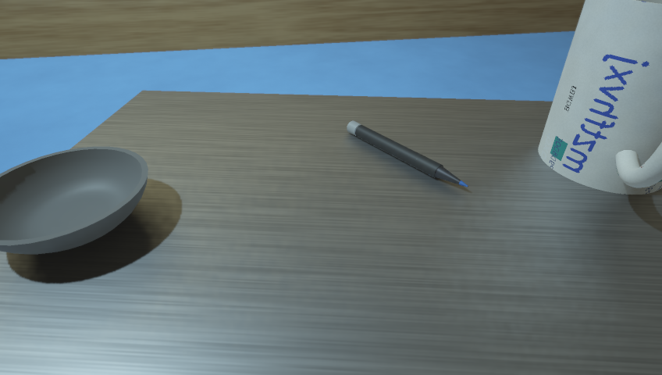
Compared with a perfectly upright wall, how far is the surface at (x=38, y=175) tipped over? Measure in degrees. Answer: 30 degrees
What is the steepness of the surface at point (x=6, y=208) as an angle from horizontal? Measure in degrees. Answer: 50 degrees
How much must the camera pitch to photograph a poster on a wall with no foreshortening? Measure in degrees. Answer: 37 degrees
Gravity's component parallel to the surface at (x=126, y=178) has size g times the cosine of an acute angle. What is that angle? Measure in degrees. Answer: 41 degrees
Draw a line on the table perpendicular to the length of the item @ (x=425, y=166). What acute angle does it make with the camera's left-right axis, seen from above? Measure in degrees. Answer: 41 degrees
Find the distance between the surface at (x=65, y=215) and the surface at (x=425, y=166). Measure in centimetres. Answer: 20.5cm
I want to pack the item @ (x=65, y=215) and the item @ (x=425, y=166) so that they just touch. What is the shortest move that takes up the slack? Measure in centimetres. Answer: 13.8cm
